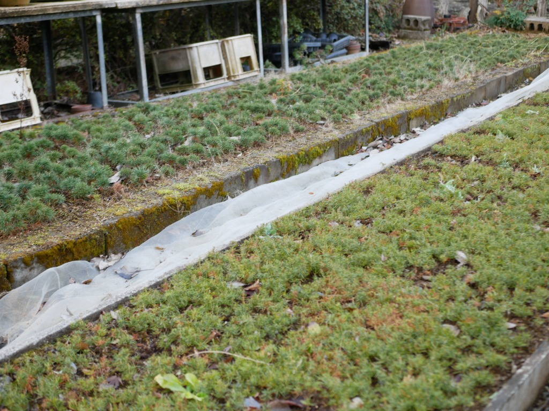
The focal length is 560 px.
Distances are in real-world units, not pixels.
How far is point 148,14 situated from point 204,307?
339 inches

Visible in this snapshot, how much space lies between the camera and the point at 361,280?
3.44 m

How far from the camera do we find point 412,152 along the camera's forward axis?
5652mm

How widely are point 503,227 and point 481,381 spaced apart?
1.63 metres

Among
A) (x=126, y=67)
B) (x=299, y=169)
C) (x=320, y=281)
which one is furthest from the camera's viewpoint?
(x=126, y=67)

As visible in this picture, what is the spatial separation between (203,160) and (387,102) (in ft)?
10.1

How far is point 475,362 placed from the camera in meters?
2.63

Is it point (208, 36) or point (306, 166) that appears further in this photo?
point (208, 36)

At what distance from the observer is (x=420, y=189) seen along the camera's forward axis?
15.5ft

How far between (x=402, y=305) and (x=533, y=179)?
2.35m

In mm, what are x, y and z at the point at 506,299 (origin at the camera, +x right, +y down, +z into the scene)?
(1274, 517, 3102)

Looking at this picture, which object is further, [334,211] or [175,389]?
[334,211]

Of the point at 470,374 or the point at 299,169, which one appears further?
the point at 299,169

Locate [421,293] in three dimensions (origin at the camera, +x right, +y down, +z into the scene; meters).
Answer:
(0.84, 0.51, 3.24)

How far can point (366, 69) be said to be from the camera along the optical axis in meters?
9.27

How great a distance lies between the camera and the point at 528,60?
9969mm

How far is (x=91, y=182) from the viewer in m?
4.85

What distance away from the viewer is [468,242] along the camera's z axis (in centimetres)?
371

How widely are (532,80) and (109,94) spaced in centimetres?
719

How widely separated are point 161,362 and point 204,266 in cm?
93

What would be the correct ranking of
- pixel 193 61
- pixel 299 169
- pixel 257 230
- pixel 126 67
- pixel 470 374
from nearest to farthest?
pixel 470 374, pixel 257 230, pixel 299 169, pixel 193 61, pixel 126 67

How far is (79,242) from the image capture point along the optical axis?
4.05 metres

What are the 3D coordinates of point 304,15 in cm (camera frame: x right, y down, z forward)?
(71, -453, 1343)
